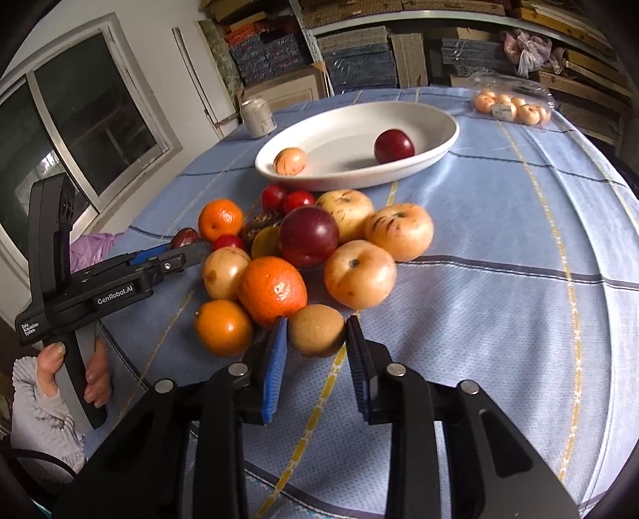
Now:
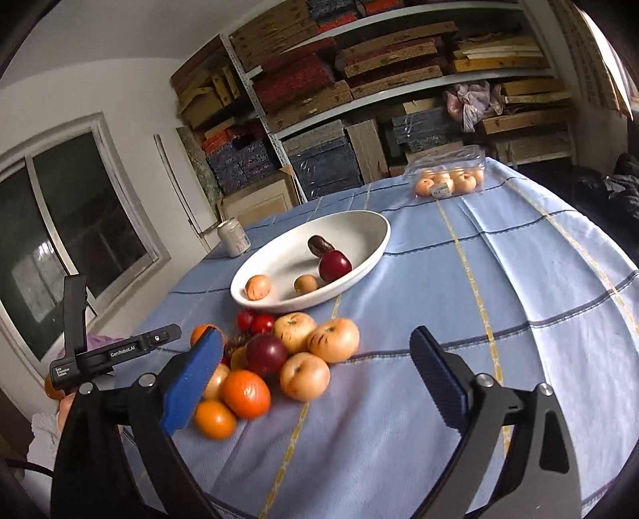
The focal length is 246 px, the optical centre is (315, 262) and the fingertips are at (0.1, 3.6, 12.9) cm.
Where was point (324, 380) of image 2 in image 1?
[390, 282]
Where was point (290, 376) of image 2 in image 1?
[342, 271]
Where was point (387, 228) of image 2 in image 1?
[455, 125]
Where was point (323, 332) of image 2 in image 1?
[391, 217]
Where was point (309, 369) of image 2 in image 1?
[373, 264]
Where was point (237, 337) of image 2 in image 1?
[261, 217]
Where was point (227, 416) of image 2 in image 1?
[242, 324]
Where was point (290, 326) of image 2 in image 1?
[342, 204]
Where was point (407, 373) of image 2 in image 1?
[490, 291]
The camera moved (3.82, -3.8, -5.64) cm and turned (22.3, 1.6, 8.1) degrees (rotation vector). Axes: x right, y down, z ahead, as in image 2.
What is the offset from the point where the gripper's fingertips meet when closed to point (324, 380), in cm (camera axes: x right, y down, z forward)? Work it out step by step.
Same point in image 1: (390, 282)
Lens distortion: small
Without the rotation = (390, 282) rotated by (-22.3, -1.6, -8.1) degrees = (400, 374)
Shift in x = 400 - 324 = 76 px
Pixels from centre = 400 - 315 = 85 px
Depth = (focal length * move right - pixels from centre * move ahead) / shift = (246 * 3.82 - 85 * (-5.64)) / 76 = (939.72 - (-479.4)) / 76 = 1419.12 / 76 = 18.7 cm
Right of the camera ≈ 0.7 cm
Down from the camera ≈ 9.7 cm
From the fingertips = (right, down, depth) - fingertips = (0.7, 9.7, 18.7) - (0.1, 3.6, 12.9) = (0.6, 6.1, 5.8) cm
Between the fingers? no
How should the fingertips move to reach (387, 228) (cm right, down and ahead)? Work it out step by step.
Same point in image 1: (455, 125)
Lens distortion: too large to triangulate
Depth by eye ≈ 32.3 cm
Right of the camera ≈ 9.8 cm
Down from the camera ≈ -4.7 cm
From the fingertips = (right, down, depth) - fingertips = (9.8, -4.7, 32.3) - (0.1, 3.6, 12.9) = (9.7, -8.3, 19.4) cm
Between the fingers? no
